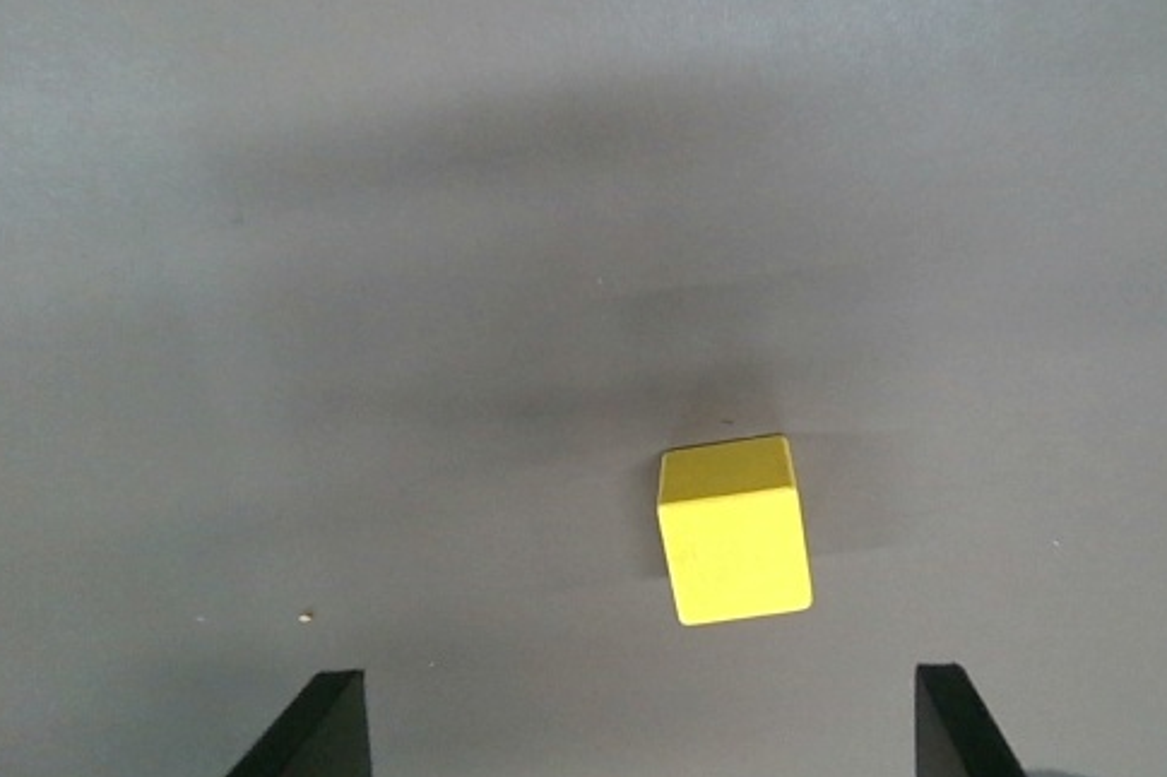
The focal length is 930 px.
A gripper closing on the block needs an opening of about five centimetres.
The camera is separated from the block by thirty-three centimetres.
